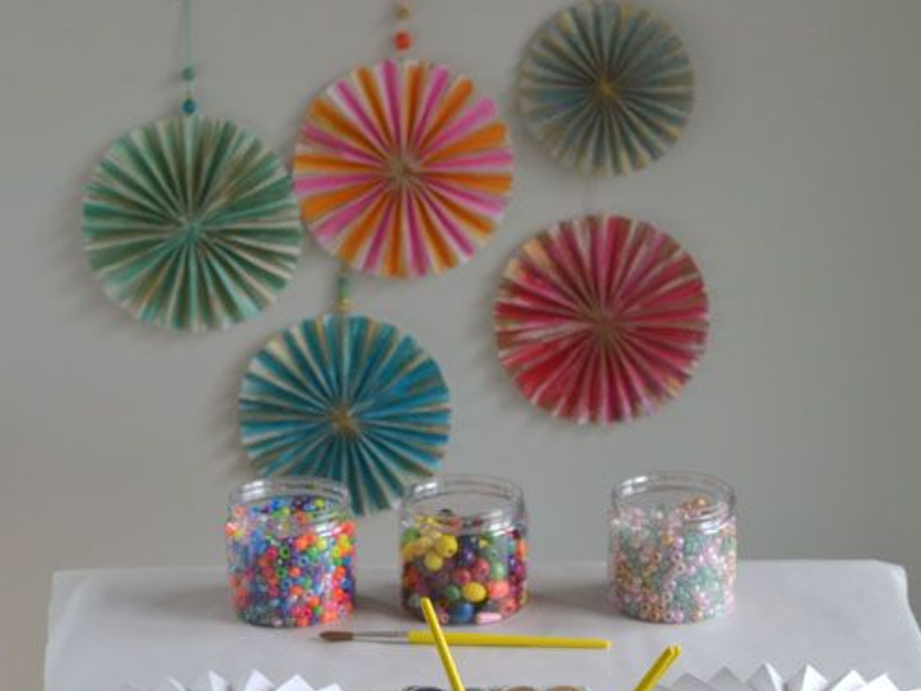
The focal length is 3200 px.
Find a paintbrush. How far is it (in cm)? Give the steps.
Pixel: (458, 639)
Edges: (320, 635), (608, 643)
Apparent size = √((608 - 320)² + (643 - 635)²) = 288 px
True size ≈ 20.6 cm
Depth = focal length · true size / apparent size = 3200 · 20.6 / 288 = 228.9 cm
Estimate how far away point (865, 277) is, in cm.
303.6
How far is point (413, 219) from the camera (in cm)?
300.6
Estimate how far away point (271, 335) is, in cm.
306.4
